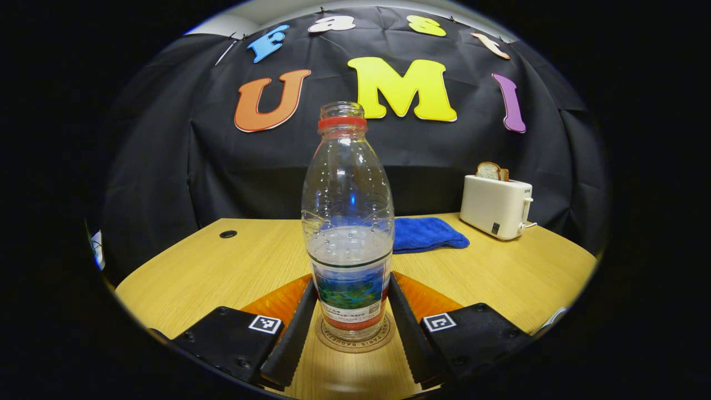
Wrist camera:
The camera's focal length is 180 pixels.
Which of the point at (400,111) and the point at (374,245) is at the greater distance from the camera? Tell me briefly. My answer is the point at (400,111).
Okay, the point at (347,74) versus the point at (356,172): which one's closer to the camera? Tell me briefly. The point at (356,172) is in front.
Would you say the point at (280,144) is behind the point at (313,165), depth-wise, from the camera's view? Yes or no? Yes.
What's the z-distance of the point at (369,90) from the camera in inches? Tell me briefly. The depth is 16.6 inches.
